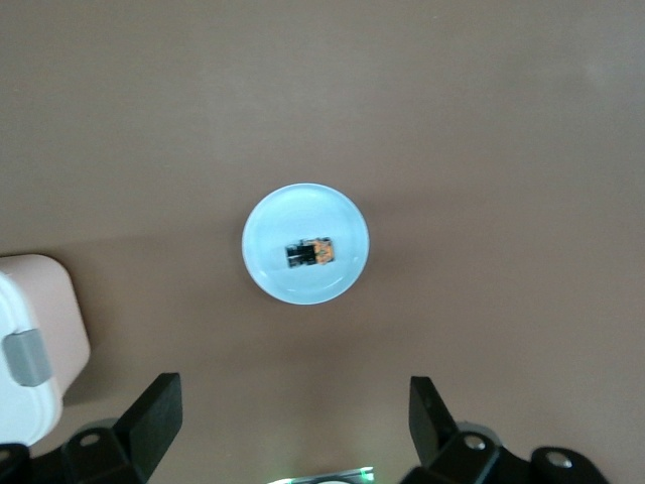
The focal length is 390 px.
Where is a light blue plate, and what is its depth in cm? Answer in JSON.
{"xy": [303, 211], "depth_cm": 57.8}
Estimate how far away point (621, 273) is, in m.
0.650
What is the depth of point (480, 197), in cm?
59.9
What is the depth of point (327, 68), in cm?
53.7
